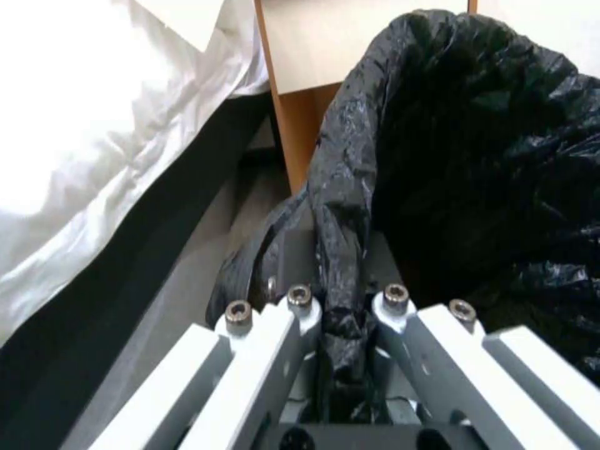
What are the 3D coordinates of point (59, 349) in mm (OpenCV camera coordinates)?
(-241, 94, 304)

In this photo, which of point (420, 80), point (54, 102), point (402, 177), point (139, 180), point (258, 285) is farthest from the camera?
point (139, 180)

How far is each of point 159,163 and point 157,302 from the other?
0.15 metres

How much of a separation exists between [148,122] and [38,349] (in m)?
0.21

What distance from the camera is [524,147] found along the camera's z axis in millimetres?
174

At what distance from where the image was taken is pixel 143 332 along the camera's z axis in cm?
41.0

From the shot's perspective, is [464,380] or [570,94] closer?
[464,380]

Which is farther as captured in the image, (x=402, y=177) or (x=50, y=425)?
(x=50, y=425)

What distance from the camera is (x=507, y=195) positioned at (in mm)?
188

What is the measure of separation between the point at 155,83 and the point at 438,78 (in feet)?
1.09

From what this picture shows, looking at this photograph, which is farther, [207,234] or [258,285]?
[207,234]

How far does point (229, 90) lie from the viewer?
50.7 cm

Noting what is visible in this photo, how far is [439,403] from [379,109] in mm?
83

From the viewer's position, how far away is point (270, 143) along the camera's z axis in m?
1.09

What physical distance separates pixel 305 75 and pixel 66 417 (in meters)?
0.56

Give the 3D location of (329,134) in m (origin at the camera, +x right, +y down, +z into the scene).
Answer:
(0.012, -0.027, 0.119)

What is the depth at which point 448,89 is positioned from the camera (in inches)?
6.20

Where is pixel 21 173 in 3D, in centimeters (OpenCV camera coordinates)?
(-20.9, -2.9, 22.8)

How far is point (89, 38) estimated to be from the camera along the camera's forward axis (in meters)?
0.29

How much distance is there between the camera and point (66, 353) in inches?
12.28

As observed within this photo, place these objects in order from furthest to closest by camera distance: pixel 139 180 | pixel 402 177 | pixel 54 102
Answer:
pixel 139 180 > pixel 54 102 > pixel 402 177

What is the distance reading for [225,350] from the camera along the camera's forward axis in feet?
0.27

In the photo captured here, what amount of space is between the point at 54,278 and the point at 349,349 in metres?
0.29
